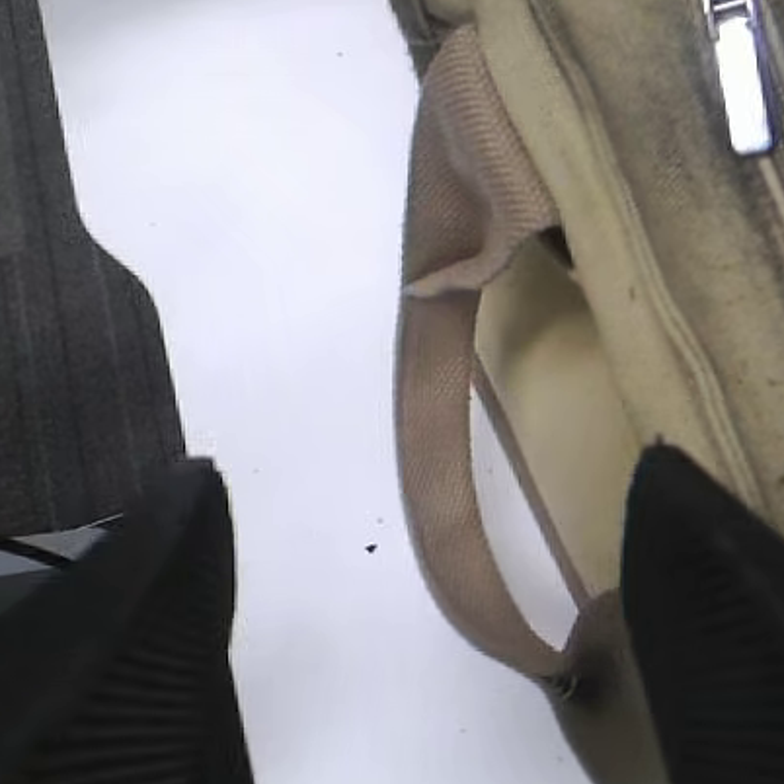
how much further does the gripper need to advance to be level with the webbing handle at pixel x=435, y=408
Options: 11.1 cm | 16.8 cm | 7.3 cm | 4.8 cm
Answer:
16.8 cm
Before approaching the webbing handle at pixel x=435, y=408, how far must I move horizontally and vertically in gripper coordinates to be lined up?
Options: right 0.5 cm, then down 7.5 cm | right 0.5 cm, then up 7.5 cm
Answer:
right 0.5 cm, then down 7.5 cm
